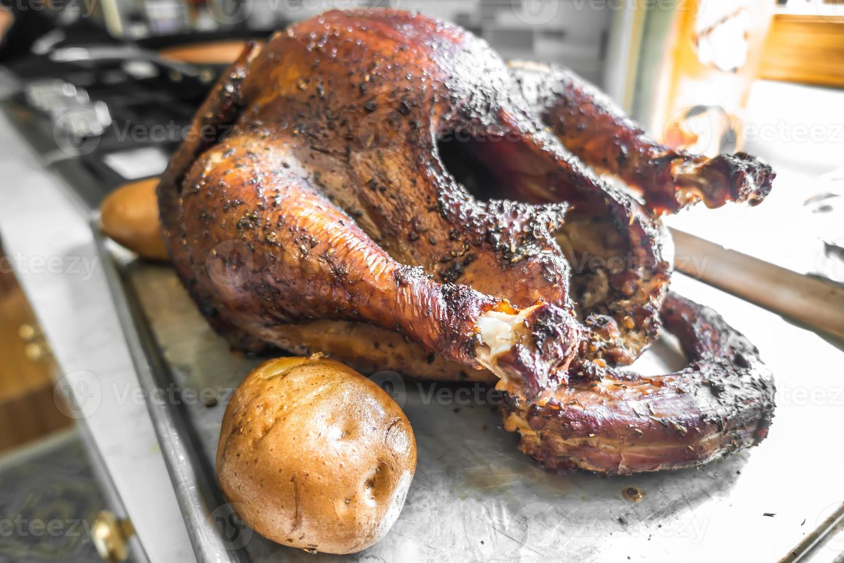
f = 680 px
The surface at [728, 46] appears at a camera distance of 51.5 cm.
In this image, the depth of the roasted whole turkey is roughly 34.5 cm.
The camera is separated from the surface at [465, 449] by 35.2 cm.
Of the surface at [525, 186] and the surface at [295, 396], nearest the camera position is the surface at [295, 396].
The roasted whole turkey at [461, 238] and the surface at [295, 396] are 11.4 cm apart.
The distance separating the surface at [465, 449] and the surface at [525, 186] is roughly 15.4 cm.
